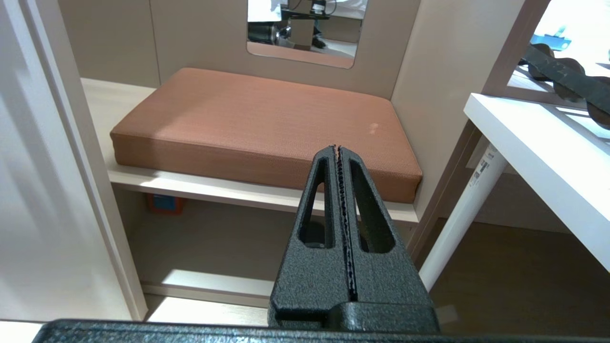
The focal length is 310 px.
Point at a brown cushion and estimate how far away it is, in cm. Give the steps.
Pixel: (267, 123)
Endpoints: (129, 112), (412, 152)
Size in the image = √((412 − 129)² + (152 − 112)²) = 286 px
Actual size ≈ 66.8 cm
Distance = focal length × actual size ÷ size in the image = 310 × 66.8 ÷ 286 = 72.4 cm
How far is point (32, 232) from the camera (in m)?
0.603
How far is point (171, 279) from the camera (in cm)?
86.6
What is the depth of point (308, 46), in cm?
95.7
